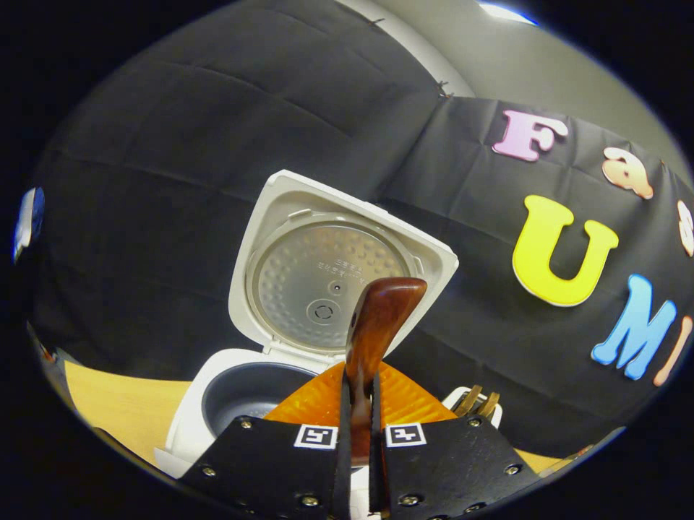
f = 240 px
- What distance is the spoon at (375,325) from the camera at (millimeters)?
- 95mm
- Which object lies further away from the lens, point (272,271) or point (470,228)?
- point (470,228)
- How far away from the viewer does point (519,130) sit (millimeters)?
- 553mm
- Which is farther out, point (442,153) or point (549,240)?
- point (442,153)
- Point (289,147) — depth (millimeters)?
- 720mm
